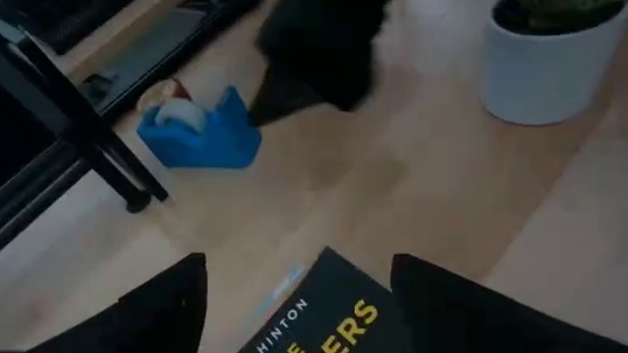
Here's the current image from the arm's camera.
Project the fingertip-to-potted succulent vector onto the approach axis: how long is it?

16.1 cm

Need the left-right offset of the potted succulent wrt the fingertips.

right 17.2 cm

